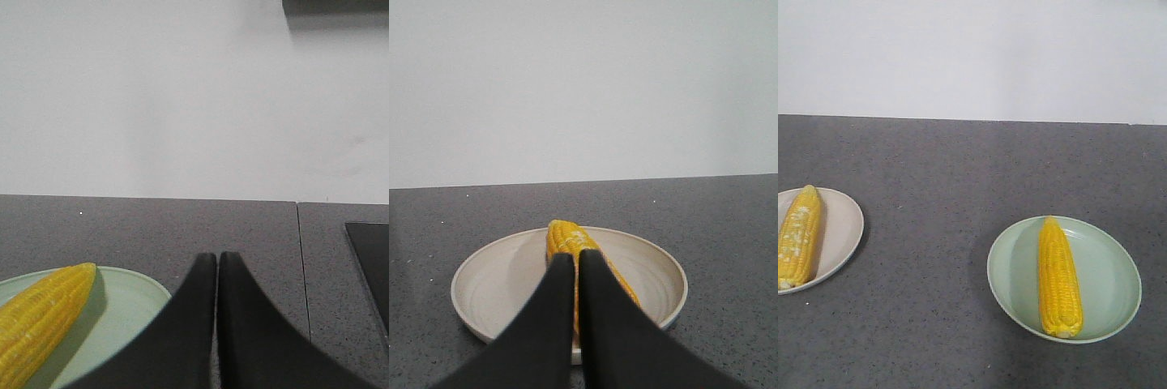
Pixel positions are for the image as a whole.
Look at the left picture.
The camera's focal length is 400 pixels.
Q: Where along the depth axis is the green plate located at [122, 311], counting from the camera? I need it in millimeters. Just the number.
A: 359
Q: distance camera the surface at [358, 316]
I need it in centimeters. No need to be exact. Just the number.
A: 35
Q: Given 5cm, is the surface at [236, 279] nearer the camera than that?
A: nope
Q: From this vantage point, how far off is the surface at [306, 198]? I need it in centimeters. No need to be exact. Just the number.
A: 65
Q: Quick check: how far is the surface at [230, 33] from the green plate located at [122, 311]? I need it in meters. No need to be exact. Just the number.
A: 0.43
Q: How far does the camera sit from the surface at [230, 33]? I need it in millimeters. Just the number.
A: 598
